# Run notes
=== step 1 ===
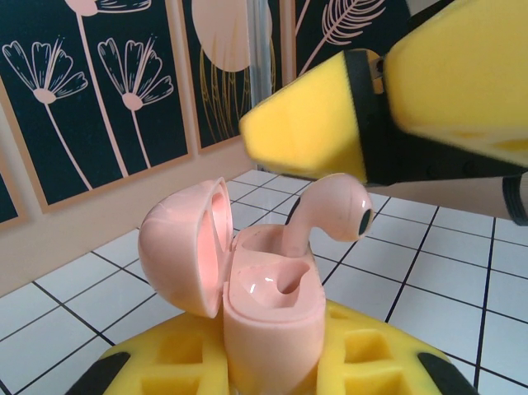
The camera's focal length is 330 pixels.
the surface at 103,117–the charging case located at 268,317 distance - 60.1 cm
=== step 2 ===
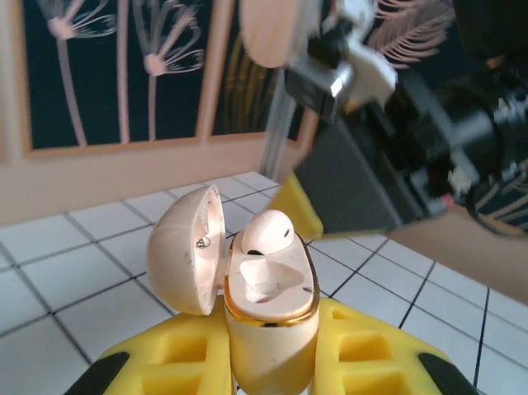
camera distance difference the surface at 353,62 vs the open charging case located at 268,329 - 12.6 cm
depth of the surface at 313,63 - 19.7 cm
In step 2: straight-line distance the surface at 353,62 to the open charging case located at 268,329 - 17.3 cm
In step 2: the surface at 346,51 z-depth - 18.7 cm
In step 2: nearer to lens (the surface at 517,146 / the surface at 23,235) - the surface at 517,146
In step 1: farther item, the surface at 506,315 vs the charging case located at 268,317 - the surface at 506,315
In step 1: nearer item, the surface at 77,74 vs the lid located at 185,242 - the lid located at 185,242
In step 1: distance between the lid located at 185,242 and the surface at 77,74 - 57.3 cm
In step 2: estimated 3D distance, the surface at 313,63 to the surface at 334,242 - 49.0 cm
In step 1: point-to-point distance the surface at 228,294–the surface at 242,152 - 85.1 cm
